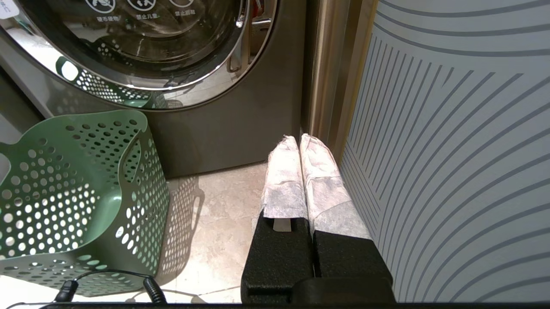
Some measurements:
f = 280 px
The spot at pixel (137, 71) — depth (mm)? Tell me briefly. About 631 millimeters.
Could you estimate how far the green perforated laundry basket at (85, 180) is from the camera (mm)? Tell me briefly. The depth is 792 millimeters.
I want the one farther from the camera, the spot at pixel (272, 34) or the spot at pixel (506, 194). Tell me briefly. the spot at pixel (272, 34)
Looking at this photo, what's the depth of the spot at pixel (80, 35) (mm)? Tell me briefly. I'd estimate 556 millimeters.
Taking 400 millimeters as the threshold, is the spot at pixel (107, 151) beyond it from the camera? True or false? True
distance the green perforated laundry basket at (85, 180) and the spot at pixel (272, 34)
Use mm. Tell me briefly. It comes to 661 millimeters.
